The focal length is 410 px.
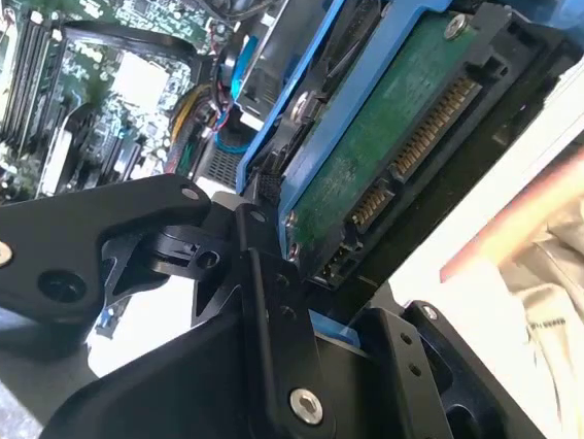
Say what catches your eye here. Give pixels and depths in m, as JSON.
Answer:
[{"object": "motherboard", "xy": [87, 93], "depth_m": 0.410}, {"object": "disk", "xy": [389, 133], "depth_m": 0.098}]

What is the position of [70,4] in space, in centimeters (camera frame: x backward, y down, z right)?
(-36.9, -19.8, -20.5)

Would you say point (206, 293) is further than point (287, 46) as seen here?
No

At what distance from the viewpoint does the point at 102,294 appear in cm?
6.7

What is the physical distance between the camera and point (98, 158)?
1.464 feet

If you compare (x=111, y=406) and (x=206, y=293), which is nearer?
(x=111, y=406)

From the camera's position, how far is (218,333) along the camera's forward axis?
3.04 inches

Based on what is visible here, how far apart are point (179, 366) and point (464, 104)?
0.074m

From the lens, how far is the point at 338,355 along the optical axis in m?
0.090

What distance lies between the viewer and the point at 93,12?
37.3 centimetres

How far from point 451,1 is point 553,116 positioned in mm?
452

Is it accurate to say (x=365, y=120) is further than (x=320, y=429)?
Yes

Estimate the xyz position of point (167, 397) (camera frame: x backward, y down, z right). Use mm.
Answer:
(-61, 27, -19)

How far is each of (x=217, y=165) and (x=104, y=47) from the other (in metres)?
0.182

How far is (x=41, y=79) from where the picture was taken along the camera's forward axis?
1.265ft

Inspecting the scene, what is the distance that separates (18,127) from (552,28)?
0.478 metres

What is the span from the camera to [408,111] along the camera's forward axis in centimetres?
9.5

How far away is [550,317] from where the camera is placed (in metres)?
0.599
